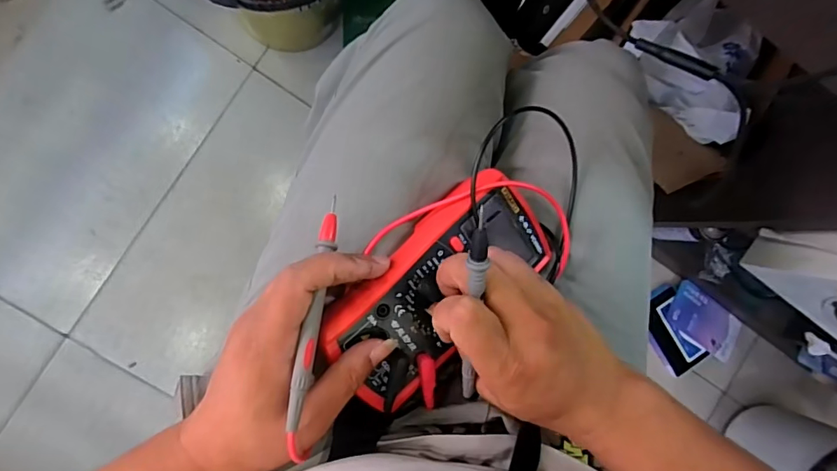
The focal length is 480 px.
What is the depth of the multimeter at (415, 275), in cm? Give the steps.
Edges: (325, 362), (514, 185)
True size ~ 18.5 cm
Size in the image = sqrt((514 - 325)**2 + (362 - 185)**2) = 259 px
Depth = focal length * true size / size in the image = 480 * 18.5 / 259 = 34.3 cm
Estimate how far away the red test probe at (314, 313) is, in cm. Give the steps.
Edges: (333, 195), (297, 464)
True size ~ 16.2 cm
Size in the image = sqrt((333 - 297)**2 + (464 - 195)**2) = 271 px
Depth = focal length * true size / size in the image = 480 * 16.2 / 271 = 28.7 cm
